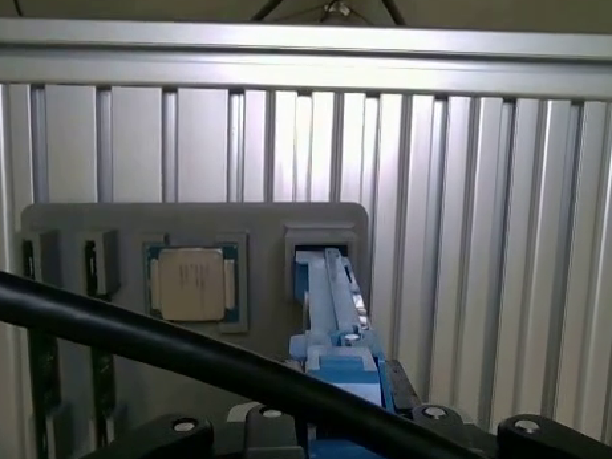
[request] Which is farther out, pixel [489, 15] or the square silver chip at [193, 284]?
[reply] pixel [489, 15]
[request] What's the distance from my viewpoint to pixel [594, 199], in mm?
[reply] ~315 millimeters
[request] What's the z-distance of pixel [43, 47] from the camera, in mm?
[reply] ~304 millimeters
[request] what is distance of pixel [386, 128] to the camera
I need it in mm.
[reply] ~310 millimeters
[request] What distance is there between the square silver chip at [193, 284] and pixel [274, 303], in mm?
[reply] ~48 millimeters
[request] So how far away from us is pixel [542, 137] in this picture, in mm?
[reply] ~311 millimeters
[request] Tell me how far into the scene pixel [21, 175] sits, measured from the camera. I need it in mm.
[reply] ~311 millimeters
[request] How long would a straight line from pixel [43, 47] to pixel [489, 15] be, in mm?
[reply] ~1072 millimeters
